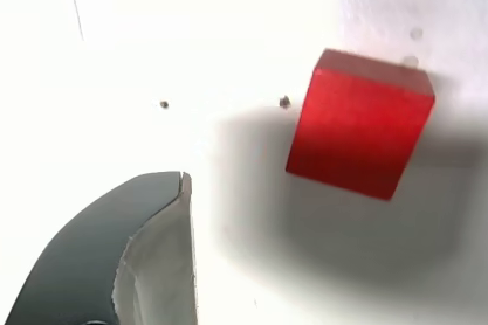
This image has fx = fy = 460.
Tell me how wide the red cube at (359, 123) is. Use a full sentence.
The width of the red cube at (359, 123) is 4.0 cm.
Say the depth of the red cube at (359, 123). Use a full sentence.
The red cube at (359, 123) lies at roughly 15.8 cm from the camera.
